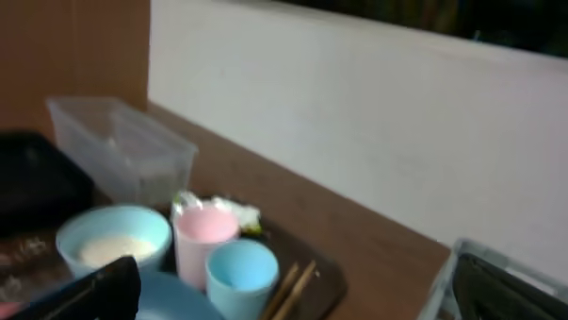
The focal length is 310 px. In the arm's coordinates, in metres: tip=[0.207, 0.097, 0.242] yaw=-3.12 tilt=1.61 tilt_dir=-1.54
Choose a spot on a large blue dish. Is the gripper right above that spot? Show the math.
Large blue dish: at (176, 316)
Going straight down, the gripper lands: below the image
Offset right in the image ~ -0.093 m
Offset up in the image ~ 0.163 m
Image right, in the arm's axes = (cos(yaw), sin(yaw)) = (cos(-3.12), sin(-3.12)) = (-1.000, -0.022)
Image up, in the arm's axes = (-sin(yaw), cos(yaw)) = (0.022, -1.000)
Move = offset right * image right + offset up * image up = -0.093 * (-1.000, -0.022) + 0.163 * (0.022, -1.000) = (0.097, -0.161) m
New position = tip + move = (0.207, 0.097) + (0.097, -0.161) = (0.304, -0.064) m
Distance to move = sqrt(0.097**2 + (-0.161)**2) = 0.188 m
Lined up (within 0.02 m)? 0.188 >= 0.02, so no
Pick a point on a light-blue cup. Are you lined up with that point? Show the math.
Light-blue cup: at (241, 264)
Going straight down, the gripper lands: below the image
Offset right in the image ~ -0.036 m
Offset up in the image ~ 0.217 m
Image right, in the arm's axes = (cos(yaw), sin(yaw)) = (cos(-3.12), sin(-3.12)) = (-1.000, -0.022)
Image up, in the arm's axes = (-sin(yaw), cos(yaw)) = (0.022, -1.000)
Move = offset right * image right + offset up * image up = -0.036 * (-1.000, -0.022) + 0.217 * (0.022, -1.000) = (0.041, -0.216) m
New position = tip + move = (0.207, 0.097) + (0.041, -0.216) = (0.248, -0.119) m
Distance to move = sqrt(0.041**2 + (-0.216)**2) = 0.220 m
Lined up (within 0.02 m)? 0.220 >= 0.02, so no
